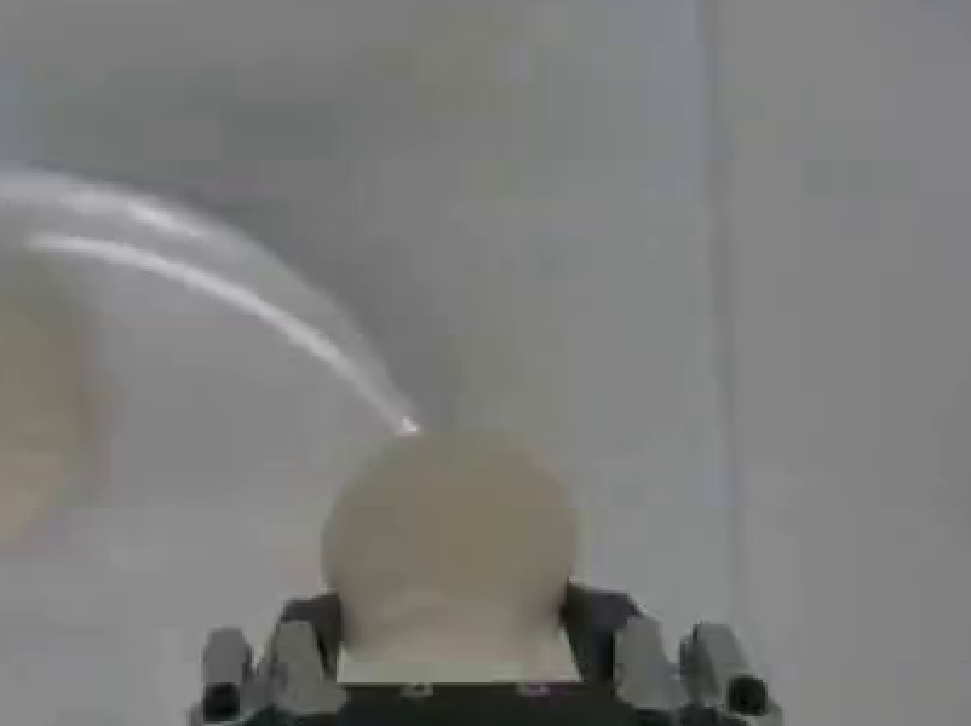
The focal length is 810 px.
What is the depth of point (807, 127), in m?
0.375
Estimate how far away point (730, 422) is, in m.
0.369
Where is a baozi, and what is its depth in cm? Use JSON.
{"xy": [446, 536], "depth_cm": 19.0}
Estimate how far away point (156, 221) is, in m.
0.273
